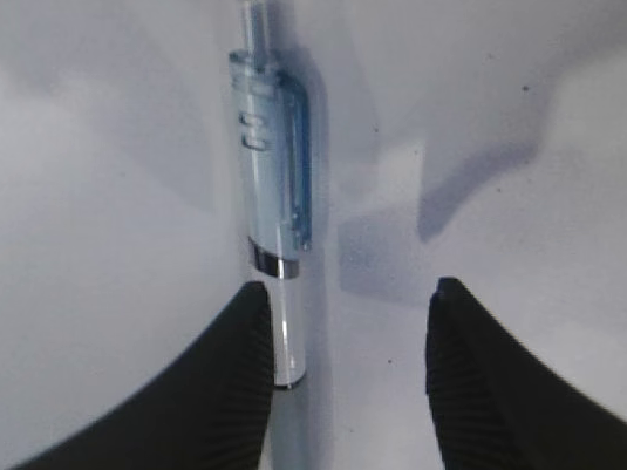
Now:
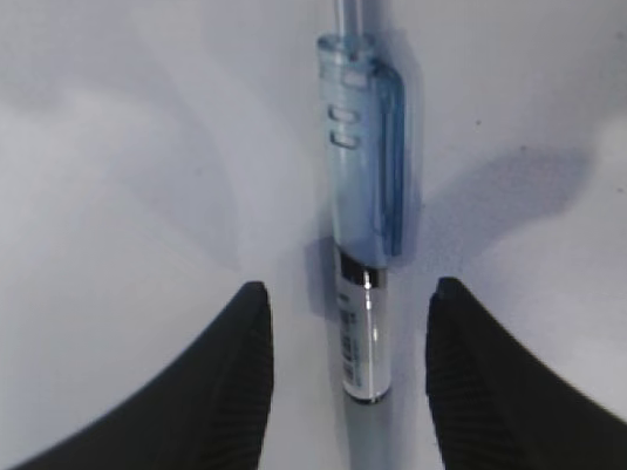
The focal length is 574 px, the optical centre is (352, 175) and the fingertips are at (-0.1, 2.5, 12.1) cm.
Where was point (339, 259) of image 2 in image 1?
[253, 252]
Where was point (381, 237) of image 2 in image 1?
[292, 232]
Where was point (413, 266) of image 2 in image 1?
[322, 259]
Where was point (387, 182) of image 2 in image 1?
[295, 181]
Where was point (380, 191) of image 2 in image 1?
[289, 190]
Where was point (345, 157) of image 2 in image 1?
[256, 158]
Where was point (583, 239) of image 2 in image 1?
[474, 234]
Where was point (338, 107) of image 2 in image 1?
[248, 113]
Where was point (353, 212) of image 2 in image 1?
[265, 209]
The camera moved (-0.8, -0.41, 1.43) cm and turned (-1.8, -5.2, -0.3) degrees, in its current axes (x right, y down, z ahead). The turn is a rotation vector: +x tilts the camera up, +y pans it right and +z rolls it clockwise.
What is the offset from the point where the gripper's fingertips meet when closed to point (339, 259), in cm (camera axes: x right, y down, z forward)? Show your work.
In image 1: (253, 252)
Lens distortion: small
Without the rotation = (253, 252) rotated by (1.8, 5.2, 0.3) degrees = (306, 233)
Parallax in x = 306 - 339 = -33 px
Pixels from centre = 306 - 352 = -46 px
Depth = (focal length * move right - pixels from centre * move ahead) / parallax = (574 * (-0.8) - (-46) * 1.43) / (-33) = (-459.2 - (-65.78)) / (-33) = -393.42 / (-33) = 11.9 cm
Right of the camera = (x - centre x) * depth / focal length = (339 - 352) * 11.9 / 574 = -0.3 cm
Down from the camera = (y - centre y) * depth / focal length = (259 - 175) * 11.9 / 574 = 1.7 cm
From the fingertips = (right, down, depth) - fingertips = (-0.3, 1.7, 11.9) - (-0.1, 2.5, 12.1) = (-0.2, -0.8, -0.2) cm
Between the fingers? yes
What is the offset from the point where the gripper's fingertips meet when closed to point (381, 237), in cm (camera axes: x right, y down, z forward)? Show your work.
In image 1: (292, 232)
Lens distortion: small
Without the rotation = (292, 232) rotated by (1.8, 5.2, 0.3) degrees = (344, 213)
Parallax in x = 344 - 381 = -37 px
Pixels from centre = 344 - 352 = -8 px
Depth = (focal length * move right - pixels from centre * move ahead) / parallax = (574 * (-0.8) - (-8) * 1.43) / (-37) = (-459.2 - (-11.44)) / (-37) = -447.76 / (-37) = 12.1 cm
Right of the camera = (x - centre x) * depth / focal length = (381 - 352) * 12.1 / 574 = 0.6 cm
Down from the camera = (y - centre y) * depth / focal length = (237 - 175) * 12.1 / 574 = 1.3 cm
From the fingertips = (right, down, depth) - fingertips = (0.6, 1.3, 12.1) - (-0.1, 2.5, 12.1) = (0.7, -1.2, 0.0) cm
Between the fingers? maybe
